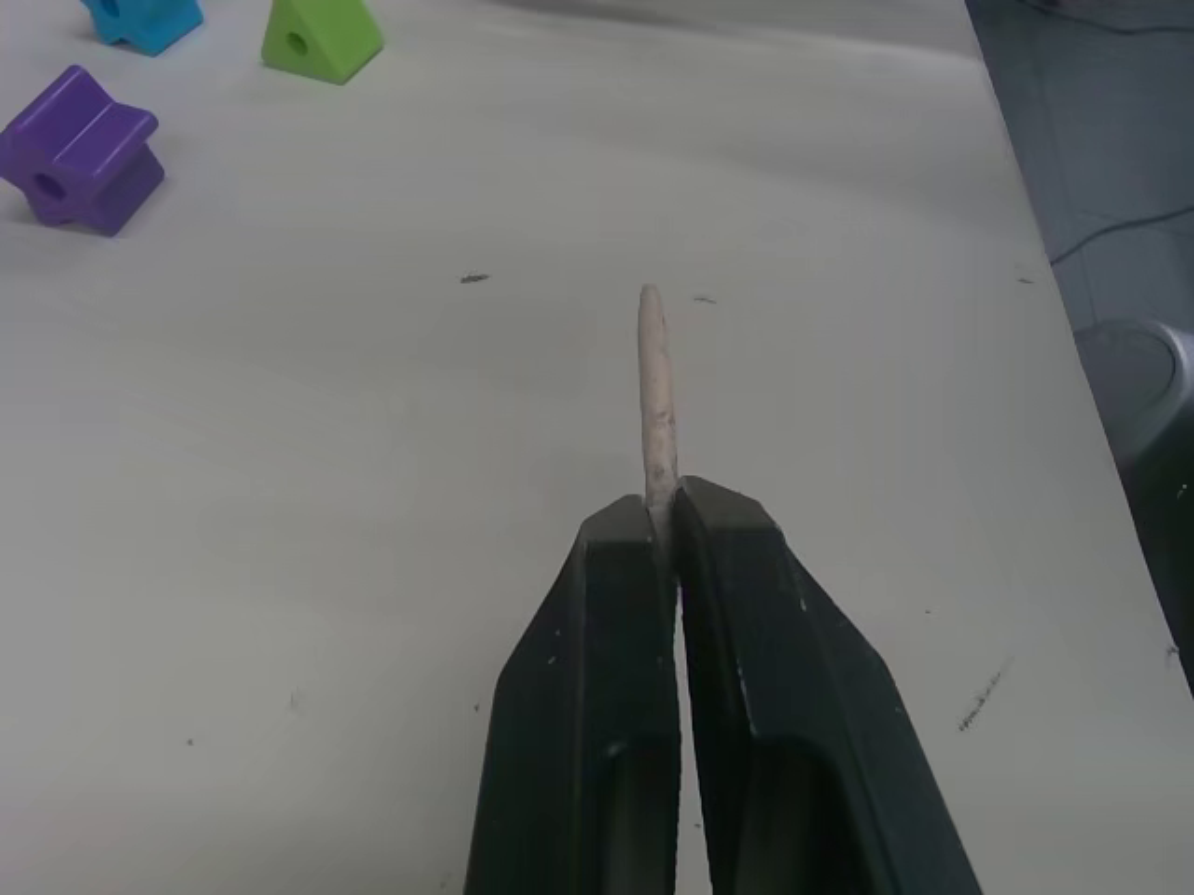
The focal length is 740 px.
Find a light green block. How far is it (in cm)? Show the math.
Position in the image: (318, 38)
Edge pixels: (263, 41), (383, 41)
Size in the image = 383 − 263 = 120 px
Physical size ≈ 4.0 cm
Distance from the camera = focal length × physical size ÷ size in the image = 740 × 4.0 ÷ 120 = 24.7 cm
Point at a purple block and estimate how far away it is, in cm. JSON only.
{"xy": [77, 153], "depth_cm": 18.4}
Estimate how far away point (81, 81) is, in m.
0.186
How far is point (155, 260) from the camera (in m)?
0.203
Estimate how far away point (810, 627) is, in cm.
6.7
